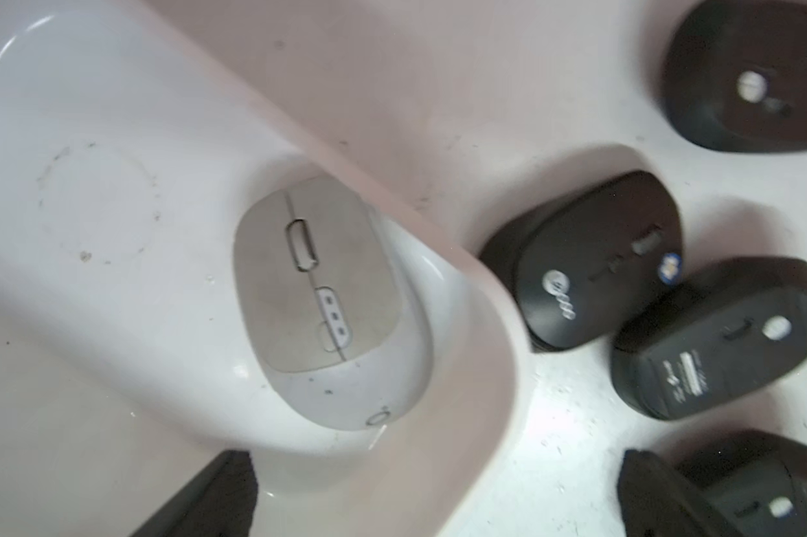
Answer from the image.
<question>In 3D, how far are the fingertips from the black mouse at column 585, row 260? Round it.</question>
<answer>0.11 m</answer>
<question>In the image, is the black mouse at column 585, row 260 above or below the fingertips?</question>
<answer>above</answer>
